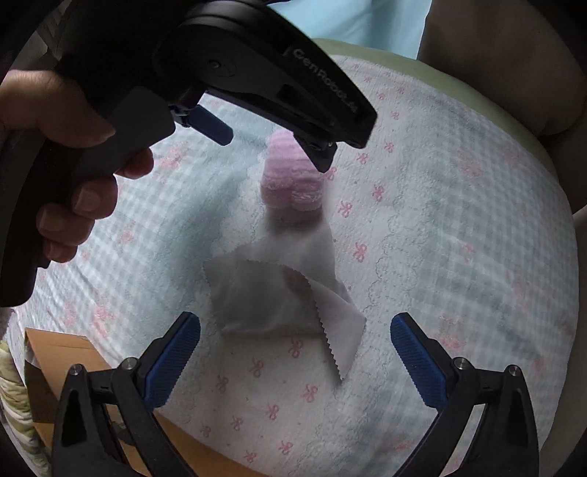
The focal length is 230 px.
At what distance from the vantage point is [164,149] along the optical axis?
0.248 metres

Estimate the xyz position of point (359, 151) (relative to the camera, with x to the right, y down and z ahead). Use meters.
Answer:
(0.071, -0.105, 0.216)

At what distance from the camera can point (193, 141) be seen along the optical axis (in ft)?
0.801

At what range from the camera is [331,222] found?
19.7 cm

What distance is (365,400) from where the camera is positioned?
15.0cm

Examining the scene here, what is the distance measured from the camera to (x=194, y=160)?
0.770ft

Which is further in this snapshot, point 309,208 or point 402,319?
point 309,208

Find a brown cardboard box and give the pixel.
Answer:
(62, 367)

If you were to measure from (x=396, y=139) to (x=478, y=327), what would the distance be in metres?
0.222

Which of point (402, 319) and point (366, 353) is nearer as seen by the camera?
point (402, 319)

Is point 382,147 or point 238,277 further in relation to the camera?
point 382,147

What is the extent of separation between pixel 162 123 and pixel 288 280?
5.72 inches

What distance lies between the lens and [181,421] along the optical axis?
15.5 centimetres

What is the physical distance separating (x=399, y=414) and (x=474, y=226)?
20.1 centimetres

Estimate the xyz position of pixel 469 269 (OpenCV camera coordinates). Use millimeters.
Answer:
(173, 19, 172)

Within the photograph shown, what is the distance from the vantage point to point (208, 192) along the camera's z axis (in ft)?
0.721

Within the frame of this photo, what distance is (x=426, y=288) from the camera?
0.173m

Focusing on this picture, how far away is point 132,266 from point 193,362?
126mm
